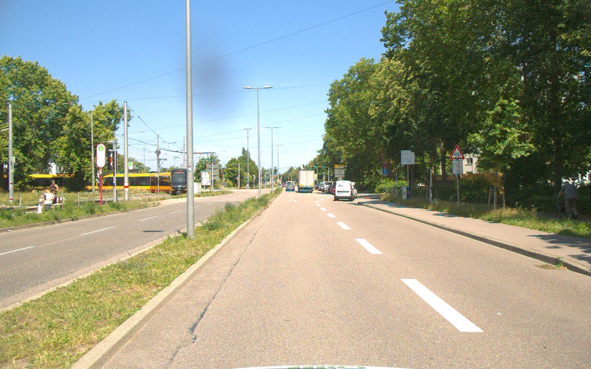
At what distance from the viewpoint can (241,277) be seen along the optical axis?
815cm

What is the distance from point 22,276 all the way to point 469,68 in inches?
944

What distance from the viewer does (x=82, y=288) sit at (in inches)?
269

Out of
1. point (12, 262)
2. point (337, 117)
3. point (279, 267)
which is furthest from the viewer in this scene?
point (337, 117)

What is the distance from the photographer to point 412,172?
5645 centimetres

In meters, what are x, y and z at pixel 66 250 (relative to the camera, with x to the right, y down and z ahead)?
(-5.85, 1.65, 12.42)

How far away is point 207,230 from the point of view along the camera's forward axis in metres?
14.6

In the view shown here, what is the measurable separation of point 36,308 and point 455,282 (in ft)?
19.7

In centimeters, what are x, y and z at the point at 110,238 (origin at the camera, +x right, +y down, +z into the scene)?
(-567, 163, 1486)

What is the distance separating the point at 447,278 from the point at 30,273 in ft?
24.1

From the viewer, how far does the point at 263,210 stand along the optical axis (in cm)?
2811

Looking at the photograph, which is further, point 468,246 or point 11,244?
point 11,244

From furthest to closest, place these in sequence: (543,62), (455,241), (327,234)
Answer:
(543,62) → (327,234) → (455,241)

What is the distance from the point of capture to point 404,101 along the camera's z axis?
4461 centimetres

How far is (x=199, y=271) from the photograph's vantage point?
27.3 feet

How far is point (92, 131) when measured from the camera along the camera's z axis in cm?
6638

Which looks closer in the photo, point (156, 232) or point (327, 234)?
point (327, 234)

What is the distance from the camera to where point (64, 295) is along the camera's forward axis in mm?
6388

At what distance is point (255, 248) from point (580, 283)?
6.73 meters

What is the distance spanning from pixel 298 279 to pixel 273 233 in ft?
24.3

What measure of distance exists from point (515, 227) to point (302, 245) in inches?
321

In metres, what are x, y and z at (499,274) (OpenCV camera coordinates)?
(3.54, 1.58, 8.84)

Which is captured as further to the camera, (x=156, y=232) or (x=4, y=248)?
(x=156, y=232)
